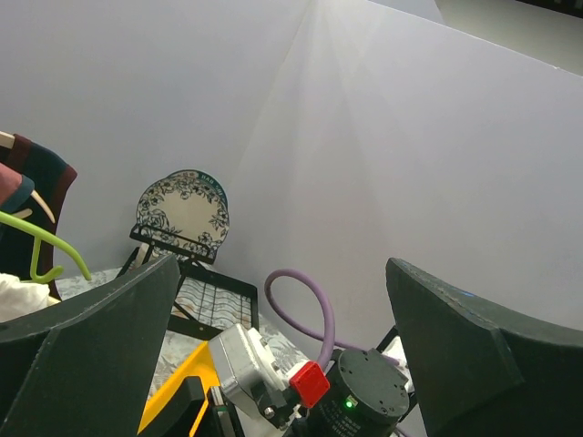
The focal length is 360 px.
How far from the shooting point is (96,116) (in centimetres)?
80.0

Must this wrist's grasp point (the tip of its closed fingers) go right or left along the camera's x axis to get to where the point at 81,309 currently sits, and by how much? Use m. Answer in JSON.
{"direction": "left", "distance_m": 0.049}

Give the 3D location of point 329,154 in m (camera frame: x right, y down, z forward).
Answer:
(0.129, -0.193, 1.023)

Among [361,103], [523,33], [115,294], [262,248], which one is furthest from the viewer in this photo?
[523,33]

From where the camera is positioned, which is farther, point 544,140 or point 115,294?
point 544,140

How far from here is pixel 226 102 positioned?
1.038 meters

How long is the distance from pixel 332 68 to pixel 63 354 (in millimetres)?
1044

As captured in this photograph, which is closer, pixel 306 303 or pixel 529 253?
pixel 529 253

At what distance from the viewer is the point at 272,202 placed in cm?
115.8

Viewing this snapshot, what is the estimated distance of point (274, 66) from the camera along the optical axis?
1078 mm

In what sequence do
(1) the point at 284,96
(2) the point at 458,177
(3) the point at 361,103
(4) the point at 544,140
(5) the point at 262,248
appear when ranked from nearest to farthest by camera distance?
1. (4) the point at 544,140
2. (2) the point at 458,177
3. (3) the point at 361,103
4. (1) the point at 284,96
5. (5) the point at 262,248

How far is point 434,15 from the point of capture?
158.7 centimetres

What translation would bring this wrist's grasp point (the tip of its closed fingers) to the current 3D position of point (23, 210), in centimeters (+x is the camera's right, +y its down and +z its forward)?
(-32.4, -3.2, 29.0)

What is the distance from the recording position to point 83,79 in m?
0.739

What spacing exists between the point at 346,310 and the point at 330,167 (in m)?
0.419

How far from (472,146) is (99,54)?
836 mm

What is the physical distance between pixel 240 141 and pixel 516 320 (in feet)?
3.744

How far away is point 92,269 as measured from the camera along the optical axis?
103.5cm

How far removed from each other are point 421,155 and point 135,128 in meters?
0.713

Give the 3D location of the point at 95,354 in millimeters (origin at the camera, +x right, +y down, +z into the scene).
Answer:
(-46, 32, 86)

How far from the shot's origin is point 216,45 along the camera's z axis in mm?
906

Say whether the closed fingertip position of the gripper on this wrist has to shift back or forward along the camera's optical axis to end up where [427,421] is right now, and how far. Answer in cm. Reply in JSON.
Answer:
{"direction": "back", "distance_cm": 4.1}

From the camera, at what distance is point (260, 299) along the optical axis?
3.960 ft

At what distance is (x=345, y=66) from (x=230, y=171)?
0.500 meters

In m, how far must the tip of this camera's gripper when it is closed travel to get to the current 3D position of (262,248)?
1.053

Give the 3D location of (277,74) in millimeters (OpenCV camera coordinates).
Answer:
(-22, -459, 1108)

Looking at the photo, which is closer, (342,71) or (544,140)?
(544,140)
